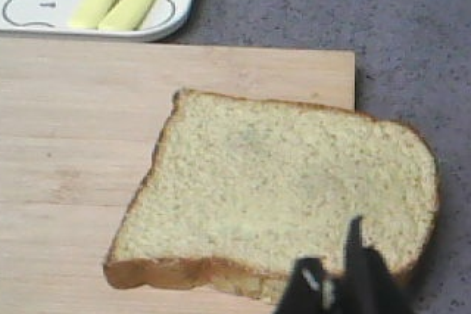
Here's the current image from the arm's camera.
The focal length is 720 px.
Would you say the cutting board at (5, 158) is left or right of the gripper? left
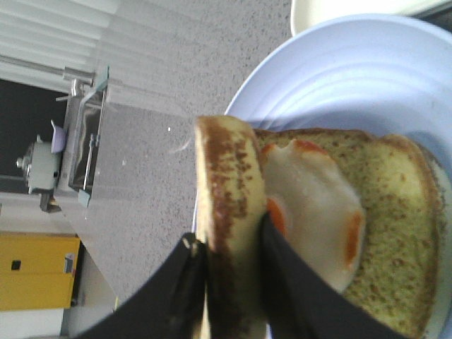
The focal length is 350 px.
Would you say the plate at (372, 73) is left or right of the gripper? right
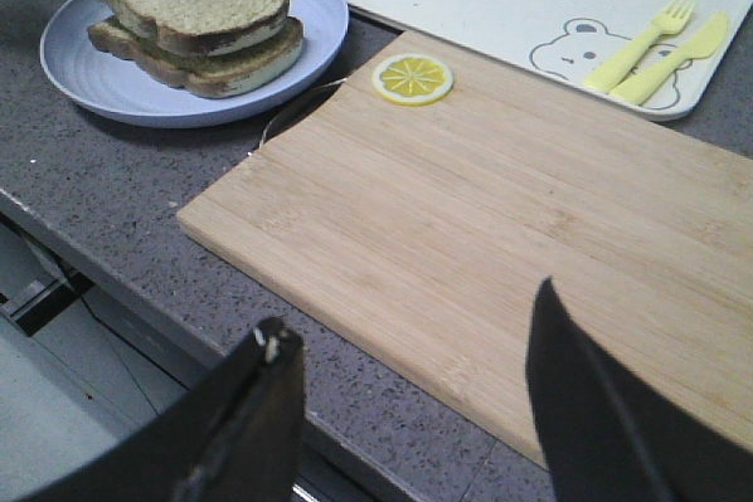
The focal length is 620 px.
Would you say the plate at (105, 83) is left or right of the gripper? left
